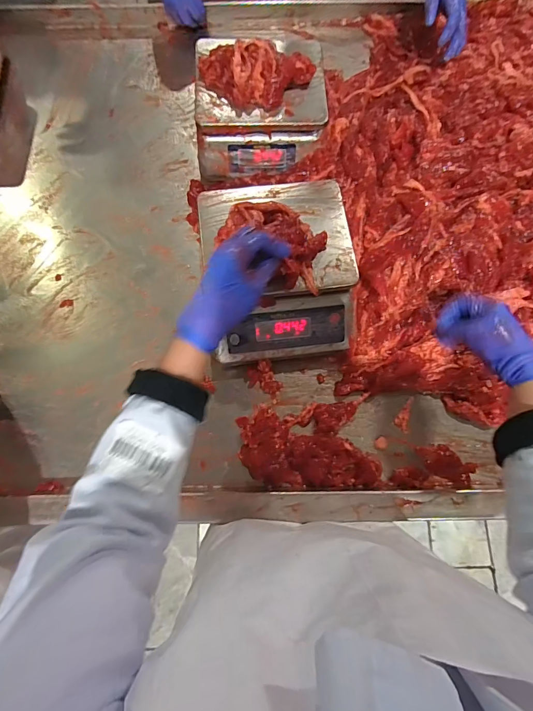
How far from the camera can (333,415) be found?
1.832 feet

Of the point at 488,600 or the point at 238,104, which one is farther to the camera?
the point at 238,104

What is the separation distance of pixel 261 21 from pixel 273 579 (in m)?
1.038

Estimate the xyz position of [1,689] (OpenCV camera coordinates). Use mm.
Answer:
(-131, 164, 180)

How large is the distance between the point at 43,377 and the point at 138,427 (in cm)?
34.8

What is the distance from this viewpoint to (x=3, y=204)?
2.267 feet

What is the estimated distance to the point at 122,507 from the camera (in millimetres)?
312

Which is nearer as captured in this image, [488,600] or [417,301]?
[488,600]

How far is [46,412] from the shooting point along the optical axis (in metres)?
0.574

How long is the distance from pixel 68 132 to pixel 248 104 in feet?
1.311

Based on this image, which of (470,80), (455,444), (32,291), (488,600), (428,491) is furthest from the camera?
(470,80)

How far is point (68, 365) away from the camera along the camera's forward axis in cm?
60.1

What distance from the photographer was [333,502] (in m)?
0.505

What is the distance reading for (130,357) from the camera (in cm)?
61.4

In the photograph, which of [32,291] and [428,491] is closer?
[428,491]

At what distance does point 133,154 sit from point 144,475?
2.147 feet

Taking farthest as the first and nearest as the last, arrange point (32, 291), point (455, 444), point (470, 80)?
point (470, 80) > point (32, 291) > point (455, 444)

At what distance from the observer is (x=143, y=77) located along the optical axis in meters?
0.751

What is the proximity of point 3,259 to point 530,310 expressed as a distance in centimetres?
88.9

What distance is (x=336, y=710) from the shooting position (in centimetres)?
12.5

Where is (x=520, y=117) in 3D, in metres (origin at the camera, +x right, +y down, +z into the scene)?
(0.428, -0.402, 0.618)

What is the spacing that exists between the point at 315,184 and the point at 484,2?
0.623 metres

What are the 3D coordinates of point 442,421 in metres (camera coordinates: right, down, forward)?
(0.278, 0.105, 0.580)
